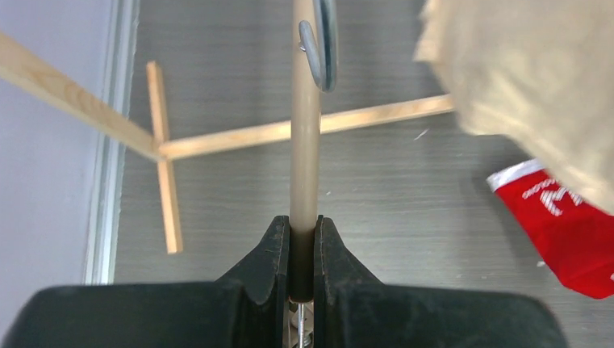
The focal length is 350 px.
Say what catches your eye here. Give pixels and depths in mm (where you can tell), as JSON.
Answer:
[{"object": "metal clip", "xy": [323, 36], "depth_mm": 105}, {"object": "bare hanger", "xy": [305, 148]}]

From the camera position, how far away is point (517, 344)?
0.030m

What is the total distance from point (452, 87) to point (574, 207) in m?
0.241

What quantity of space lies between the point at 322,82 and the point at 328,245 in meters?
0.051

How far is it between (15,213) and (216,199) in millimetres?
226

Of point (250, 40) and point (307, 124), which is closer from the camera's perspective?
point (307, 124)

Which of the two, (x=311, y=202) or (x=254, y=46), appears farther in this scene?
(x=254, y=46)

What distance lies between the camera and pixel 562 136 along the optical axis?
19.5 cm

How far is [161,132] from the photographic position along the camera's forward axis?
48.1cm

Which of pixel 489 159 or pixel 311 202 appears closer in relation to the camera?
pixel 311 202

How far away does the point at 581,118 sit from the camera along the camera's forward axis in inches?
7.07

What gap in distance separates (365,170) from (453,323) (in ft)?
1.551

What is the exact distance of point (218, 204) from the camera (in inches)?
19.18

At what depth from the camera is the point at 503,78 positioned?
21.7 cm

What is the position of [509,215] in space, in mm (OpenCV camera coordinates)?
(285, 59, 489)

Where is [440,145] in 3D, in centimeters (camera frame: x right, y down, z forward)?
(19.3, -4.1, 50.7)

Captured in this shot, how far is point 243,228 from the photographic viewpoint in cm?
48.1

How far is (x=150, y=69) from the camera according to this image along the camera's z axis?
505 mm
